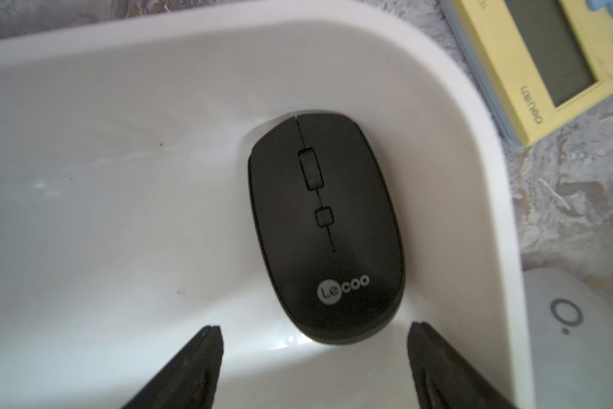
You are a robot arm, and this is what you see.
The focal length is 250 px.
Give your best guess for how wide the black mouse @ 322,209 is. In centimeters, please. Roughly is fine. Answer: I'd say 5 centimeters.
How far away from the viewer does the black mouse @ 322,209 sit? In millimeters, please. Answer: The black mouse @ 322,209 sits about 97 millimeters away.
